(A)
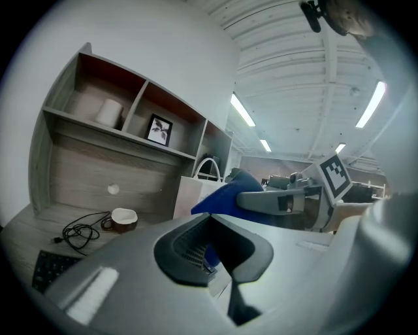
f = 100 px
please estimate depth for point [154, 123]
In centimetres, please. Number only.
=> 40.2
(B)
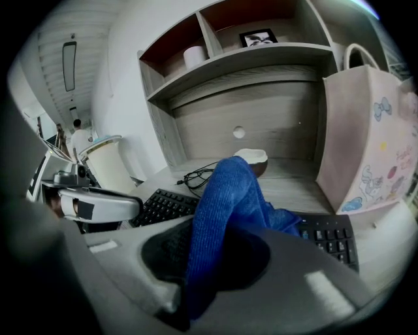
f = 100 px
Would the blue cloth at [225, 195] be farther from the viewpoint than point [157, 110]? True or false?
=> false
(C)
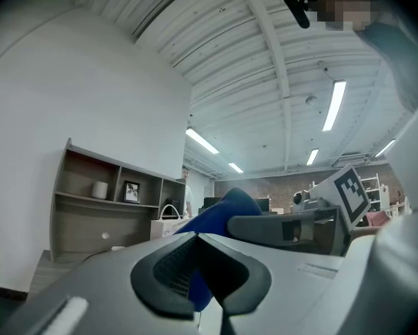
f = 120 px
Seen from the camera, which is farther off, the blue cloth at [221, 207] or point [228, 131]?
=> point [228, 131]
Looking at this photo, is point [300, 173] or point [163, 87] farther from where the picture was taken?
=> point [300, 173]
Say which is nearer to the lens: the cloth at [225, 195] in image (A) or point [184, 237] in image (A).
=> point [184, 237] in image (A)
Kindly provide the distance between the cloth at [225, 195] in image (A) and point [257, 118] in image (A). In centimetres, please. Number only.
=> 336.4
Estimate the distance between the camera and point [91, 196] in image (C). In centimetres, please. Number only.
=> 46.4
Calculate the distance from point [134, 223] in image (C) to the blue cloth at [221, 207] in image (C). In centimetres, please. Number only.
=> 83.2
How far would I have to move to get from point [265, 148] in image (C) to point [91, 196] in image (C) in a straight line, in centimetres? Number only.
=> 411.9
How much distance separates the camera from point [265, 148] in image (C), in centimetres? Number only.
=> 364.2
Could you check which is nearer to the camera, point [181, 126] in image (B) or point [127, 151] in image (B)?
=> point [181, 126] in image (B)
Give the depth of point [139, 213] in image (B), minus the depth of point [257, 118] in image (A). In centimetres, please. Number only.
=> -262.7
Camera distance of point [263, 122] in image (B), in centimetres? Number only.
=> 31.8
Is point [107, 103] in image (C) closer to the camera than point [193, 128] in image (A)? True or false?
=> false
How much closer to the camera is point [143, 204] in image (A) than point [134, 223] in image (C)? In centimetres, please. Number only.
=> 24.5
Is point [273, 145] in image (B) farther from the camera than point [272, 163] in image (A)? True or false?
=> false
